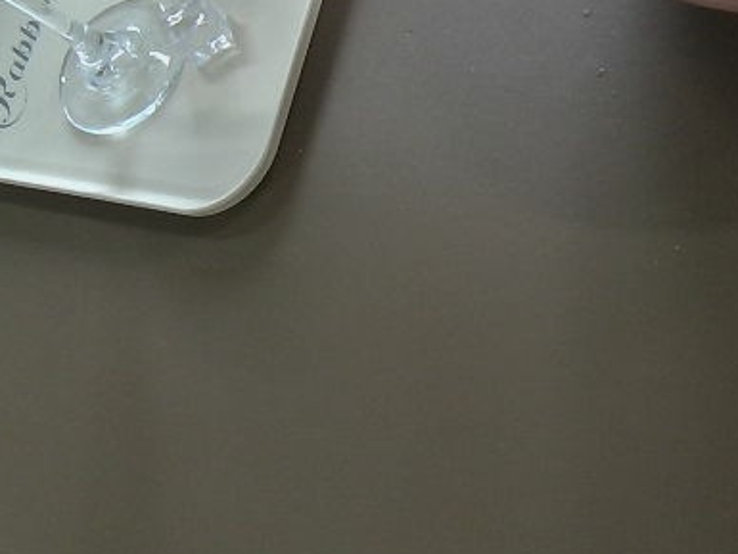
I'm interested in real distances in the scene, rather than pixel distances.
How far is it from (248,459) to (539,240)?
136 millimetres

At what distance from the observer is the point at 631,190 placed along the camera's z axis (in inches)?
11.93

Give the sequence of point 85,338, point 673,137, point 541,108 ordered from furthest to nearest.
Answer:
point 85,338, point 541,108, point 673,137

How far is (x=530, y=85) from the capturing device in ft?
1.086

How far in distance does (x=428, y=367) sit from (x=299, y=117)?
12.3cm

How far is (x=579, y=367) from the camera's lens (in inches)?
11.63

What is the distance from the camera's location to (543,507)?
0.947 feet

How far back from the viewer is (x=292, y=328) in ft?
1.141

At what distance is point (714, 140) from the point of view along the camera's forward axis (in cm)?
29.5

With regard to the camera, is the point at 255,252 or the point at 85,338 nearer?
the point at 255,252

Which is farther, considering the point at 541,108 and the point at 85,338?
the point at 85,338

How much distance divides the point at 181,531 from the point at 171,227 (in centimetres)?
12.5

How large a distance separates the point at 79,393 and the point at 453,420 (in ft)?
0.547

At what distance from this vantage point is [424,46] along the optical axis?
356 millimetres

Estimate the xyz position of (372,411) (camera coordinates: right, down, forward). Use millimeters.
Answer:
(2, 48, 324)

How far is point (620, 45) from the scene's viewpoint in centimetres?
31.9

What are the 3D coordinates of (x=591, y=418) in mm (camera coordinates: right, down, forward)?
(73, 47, 289)

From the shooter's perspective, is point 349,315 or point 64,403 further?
point 64,403

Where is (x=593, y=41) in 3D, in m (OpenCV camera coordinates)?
(0.083, -0.088, 0.325)

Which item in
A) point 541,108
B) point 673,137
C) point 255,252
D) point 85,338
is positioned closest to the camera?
point 673,137

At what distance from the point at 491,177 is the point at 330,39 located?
0.102 metres

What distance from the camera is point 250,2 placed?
401 millimetres

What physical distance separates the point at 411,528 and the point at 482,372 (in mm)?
58
